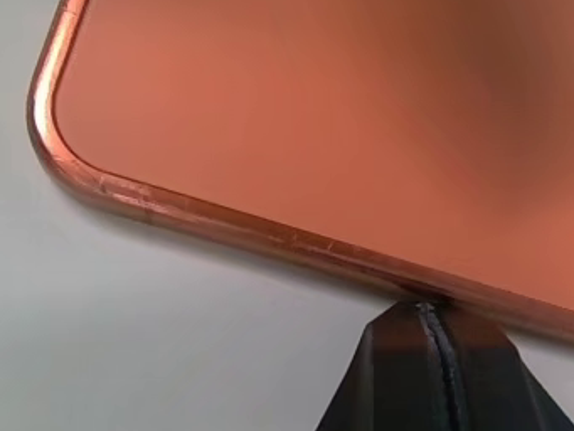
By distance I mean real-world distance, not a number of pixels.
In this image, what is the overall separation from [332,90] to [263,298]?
0.032 meters

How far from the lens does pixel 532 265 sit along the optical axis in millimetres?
95

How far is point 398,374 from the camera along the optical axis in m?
0.073

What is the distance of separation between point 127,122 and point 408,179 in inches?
1.54

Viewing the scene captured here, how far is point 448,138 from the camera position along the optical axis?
0.328 feet

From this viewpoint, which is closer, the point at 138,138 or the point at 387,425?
the point at 387,425

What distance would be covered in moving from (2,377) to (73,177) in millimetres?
27

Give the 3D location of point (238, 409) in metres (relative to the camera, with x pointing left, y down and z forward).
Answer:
(0.007, 0.026, 0.089)

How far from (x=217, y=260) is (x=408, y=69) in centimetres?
4.0

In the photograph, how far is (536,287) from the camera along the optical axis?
9.4 cm

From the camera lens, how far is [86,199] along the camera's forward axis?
0.090 metres

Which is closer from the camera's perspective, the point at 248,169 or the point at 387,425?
the point at 387,425

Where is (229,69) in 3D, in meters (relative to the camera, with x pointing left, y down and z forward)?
(0.008, -0.020, 0.095)

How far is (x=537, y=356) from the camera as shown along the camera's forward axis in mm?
100

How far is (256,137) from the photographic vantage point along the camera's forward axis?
94 millimetres

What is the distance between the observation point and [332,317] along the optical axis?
0.306 ft

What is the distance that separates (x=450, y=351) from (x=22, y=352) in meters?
0.054

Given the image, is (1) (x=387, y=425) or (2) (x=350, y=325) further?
(2) (x=350, y=325)

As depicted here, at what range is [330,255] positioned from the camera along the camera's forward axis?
9.1 cm

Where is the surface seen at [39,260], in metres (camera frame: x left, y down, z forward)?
(0.032, 0.006, 0.089)
